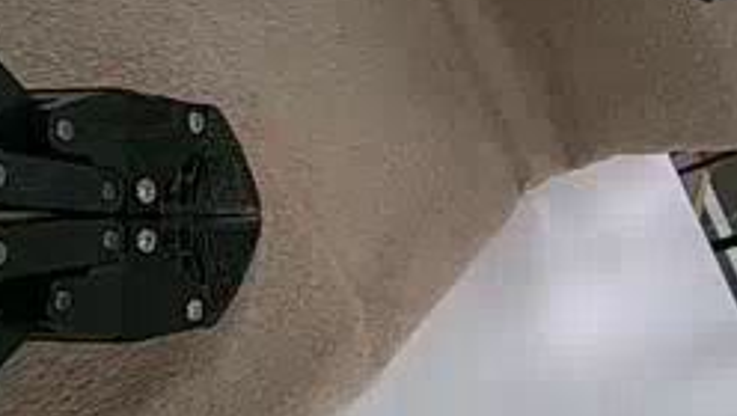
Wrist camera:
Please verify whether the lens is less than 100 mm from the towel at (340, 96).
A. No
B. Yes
A
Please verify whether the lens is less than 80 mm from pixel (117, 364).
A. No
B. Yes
A
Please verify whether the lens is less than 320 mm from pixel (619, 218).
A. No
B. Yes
A
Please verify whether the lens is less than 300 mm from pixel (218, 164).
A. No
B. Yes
B
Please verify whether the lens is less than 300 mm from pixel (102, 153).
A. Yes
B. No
A
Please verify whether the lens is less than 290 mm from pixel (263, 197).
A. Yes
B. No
A
